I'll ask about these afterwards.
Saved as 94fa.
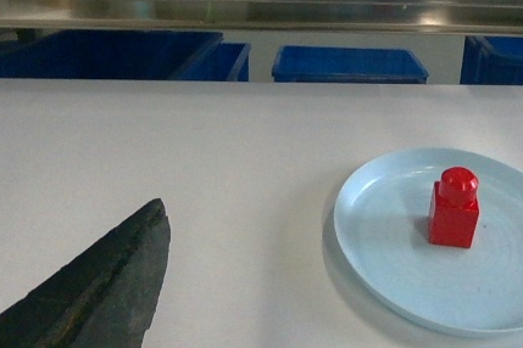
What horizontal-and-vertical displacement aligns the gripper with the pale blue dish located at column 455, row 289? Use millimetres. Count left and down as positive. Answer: [-75, +202]
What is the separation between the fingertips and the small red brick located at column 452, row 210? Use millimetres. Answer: 261
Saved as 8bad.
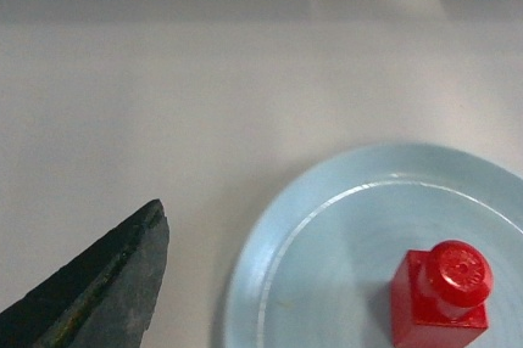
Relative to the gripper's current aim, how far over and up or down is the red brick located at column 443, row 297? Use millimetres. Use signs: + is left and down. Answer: [-33, +79]
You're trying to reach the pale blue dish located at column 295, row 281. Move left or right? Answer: left
